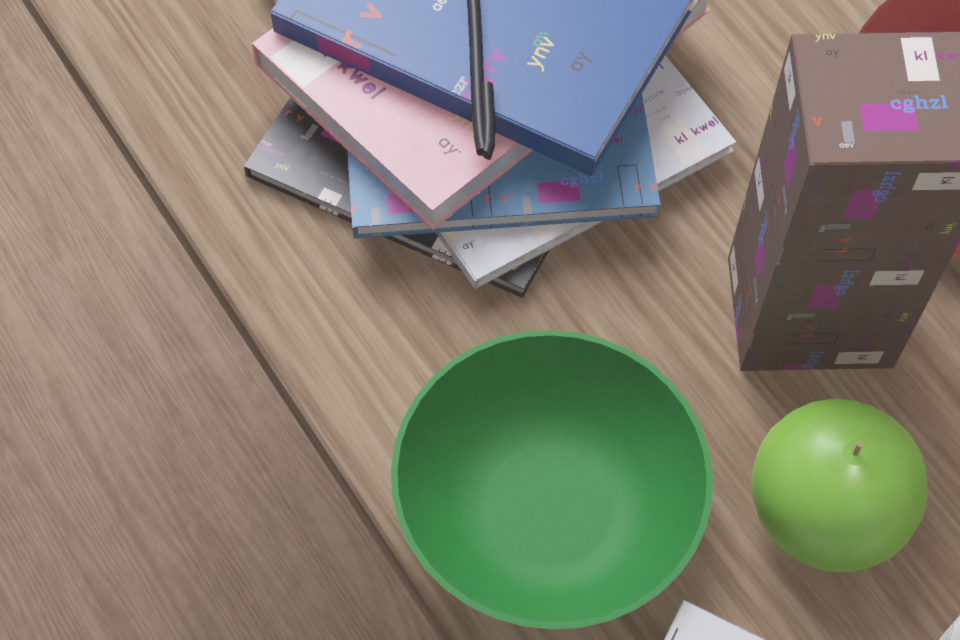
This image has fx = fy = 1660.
Question: From the camera, how far is the bowl at (552, 479)? Answer in mm.
Answer: Approximately 792 millimetres.

Question: Which has more distance from the camera: the point at (561, 68) or the box at (849, 202)?
Answer: The point at (561, 68).

Question: please estimate depth for the point at (667, 494)
Answer in mm.
Answer: Approximately 775 millimetres.

Question: Which one is less deep in the scene, the point at (900, 437) or the point at (14, 417)?
Answer: The point at (900, 437).

Question: How far is the point at (867, 231) from me, looking through this camera? Answer in mm.
Answer: Approximately 707 millimetres.

Question: i need the depth for the point at (803, 432)
Answer in mm.
Answer: Approximately 737 millimetres.

Question: The point at (471, 14) is how far from the camera? Answer in mm.
Answer: Approximately 835 millimetres.

Question: How far would I have to move to get from the point at (867, 231) to the box at (849, 202) in a straight line? Answer in mm.
Answer: Approximately 27 millimetres.

